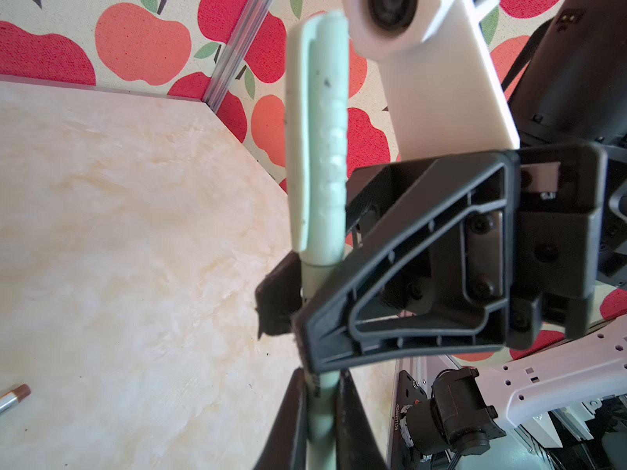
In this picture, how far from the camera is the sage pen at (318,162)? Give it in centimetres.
Looks like 6.6 cm.

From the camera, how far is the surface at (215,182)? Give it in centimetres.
I'd say 50.5 cm.

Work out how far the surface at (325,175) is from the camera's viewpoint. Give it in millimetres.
Depth: 67 mm.

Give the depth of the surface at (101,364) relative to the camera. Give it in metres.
Roughly 0.247 m.

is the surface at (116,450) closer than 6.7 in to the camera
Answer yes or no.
no

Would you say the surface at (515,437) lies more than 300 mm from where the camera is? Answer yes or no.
yes

